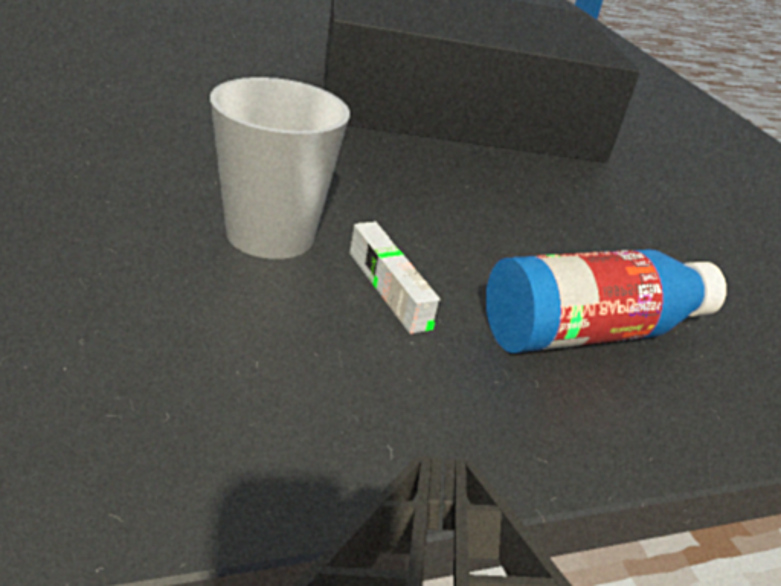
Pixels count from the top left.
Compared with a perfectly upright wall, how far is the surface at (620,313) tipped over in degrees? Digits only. 17
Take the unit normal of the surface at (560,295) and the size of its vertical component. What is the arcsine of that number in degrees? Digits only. 46
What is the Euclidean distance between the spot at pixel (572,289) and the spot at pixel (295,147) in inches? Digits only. 6
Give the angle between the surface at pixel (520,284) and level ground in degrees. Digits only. 89
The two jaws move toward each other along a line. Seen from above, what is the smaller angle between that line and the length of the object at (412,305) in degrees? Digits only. 59
